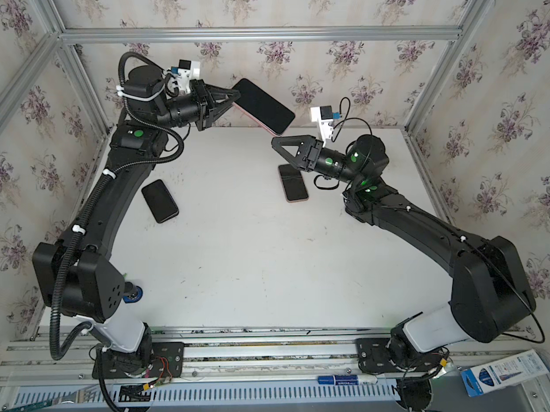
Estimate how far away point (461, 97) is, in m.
1.033
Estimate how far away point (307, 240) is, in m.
0.945
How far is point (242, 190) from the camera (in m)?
1.051
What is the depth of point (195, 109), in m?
0.637
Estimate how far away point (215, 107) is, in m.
0.639
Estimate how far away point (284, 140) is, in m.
0.674
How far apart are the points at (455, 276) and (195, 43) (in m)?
0.944
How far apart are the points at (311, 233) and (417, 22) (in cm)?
72.5
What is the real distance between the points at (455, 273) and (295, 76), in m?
0.841
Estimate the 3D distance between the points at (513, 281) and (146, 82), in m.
0.628
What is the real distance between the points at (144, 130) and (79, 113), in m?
0.683
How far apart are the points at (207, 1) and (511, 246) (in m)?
0.923
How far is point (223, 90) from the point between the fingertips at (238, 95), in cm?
3.5
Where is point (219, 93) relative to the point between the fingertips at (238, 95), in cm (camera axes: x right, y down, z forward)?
-3.9, -0.1, -1.6
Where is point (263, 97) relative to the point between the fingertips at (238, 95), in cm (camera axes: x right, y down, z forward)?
5.5, 0.1, 1.5
